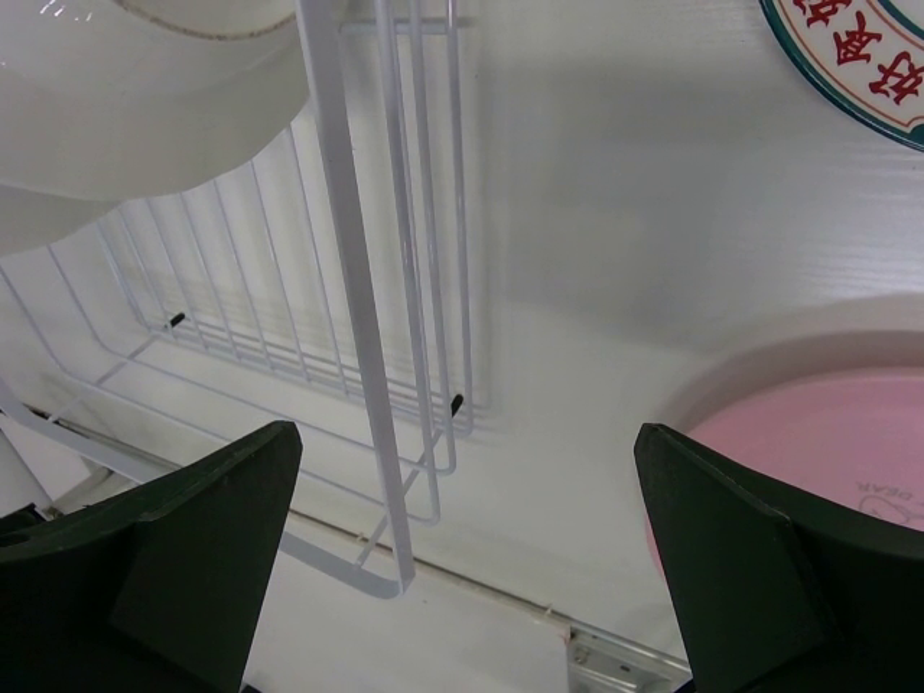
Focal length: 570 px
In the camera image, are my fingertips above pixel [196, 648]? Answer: yes
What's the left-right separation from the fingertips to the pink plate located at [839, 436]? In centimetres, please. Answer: right 15.2
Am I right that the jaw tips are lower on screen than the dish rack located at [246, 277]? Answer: yes
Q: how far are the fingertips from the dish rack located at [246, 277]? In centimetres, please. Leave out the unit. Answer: 26.2
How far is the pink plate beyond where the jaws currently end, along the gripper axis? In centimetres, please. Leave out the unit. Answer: 4.1
